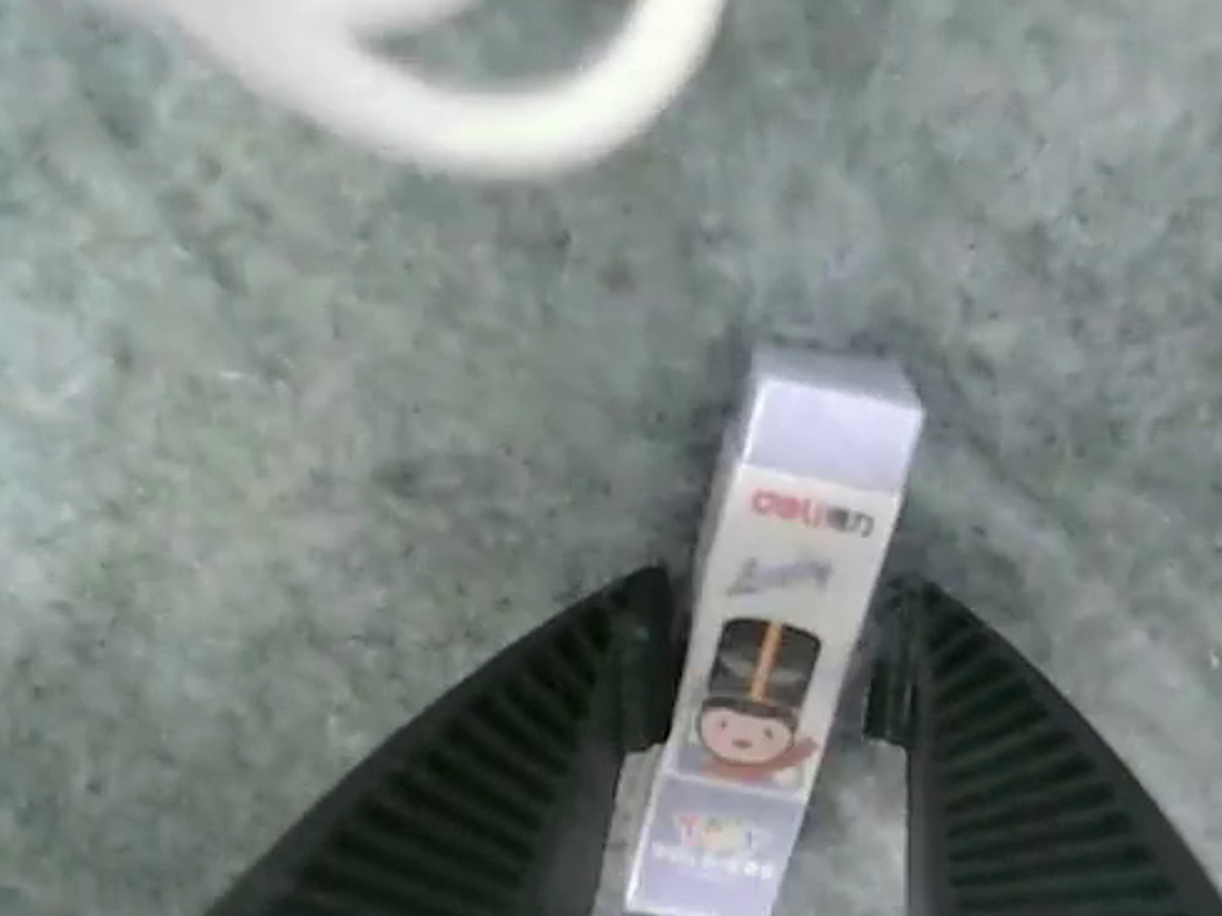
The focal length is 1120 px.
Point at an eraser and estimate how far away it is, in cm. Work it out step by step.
Position in the image: (822, 439)
Edge pixels: (693, 619), (849, 659)
Size in the image = √((849 - 693)² + (659 - 619)²) = 161 px
Real size ≈ 1.7 cm
Depth = focal length · real size / size in the image = 1120 · 1.7 / 161 = 11.8 cm
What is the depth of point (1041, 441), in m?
0.116
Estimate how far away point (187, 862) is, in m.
0.137
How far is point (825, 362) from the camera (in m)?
0.113
